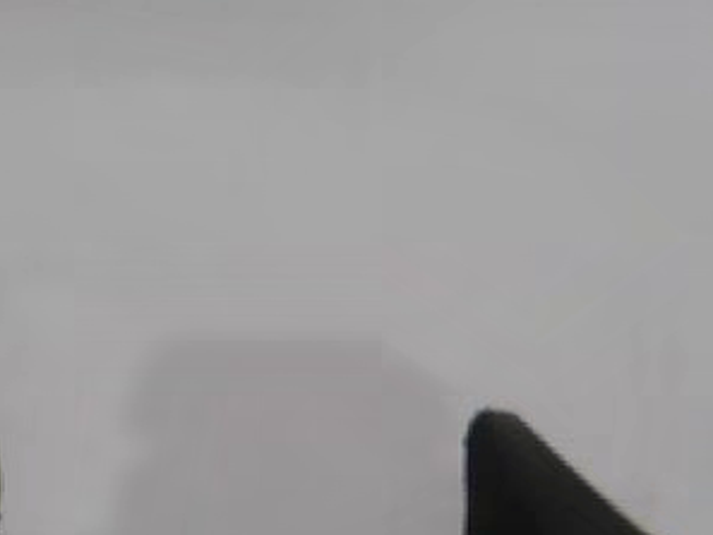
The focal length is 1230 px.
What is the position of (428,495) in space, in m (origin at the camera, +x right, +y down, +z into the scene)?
(0.020, 0.066, 0.366)

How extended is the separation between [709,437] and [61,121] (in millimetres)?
218

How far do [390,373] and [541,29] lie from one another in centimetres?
12.2

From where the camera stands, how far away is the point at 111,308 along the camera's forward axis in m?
0.374

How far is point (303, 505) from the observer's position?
36.4 centimetres

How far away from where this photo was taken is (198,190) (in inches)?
15.11

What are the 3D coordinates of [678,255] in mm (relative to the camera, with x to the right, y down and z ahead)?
(96, -4, 385)

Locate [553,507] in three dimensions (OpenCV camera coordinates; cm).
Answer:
(1.6, 1.9, 10.3)

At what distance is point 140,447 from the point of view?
0.365 meters

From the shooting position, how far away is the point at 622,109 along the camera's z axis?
395 millimetres

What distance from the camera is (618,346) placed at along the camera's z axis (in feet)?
1.241

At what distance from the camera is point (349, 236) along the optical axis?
0.383 m

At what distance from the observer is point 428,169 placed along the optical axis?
39.0 cm

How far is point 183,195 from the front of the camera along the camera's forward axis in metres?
0.383

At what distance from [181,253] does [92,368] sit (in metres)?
0.044

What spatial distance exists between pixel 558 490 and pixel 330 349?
0.268m

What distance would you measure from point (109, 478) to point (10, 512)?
30 mm

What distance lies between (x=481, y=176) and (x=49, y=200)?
0.446ft
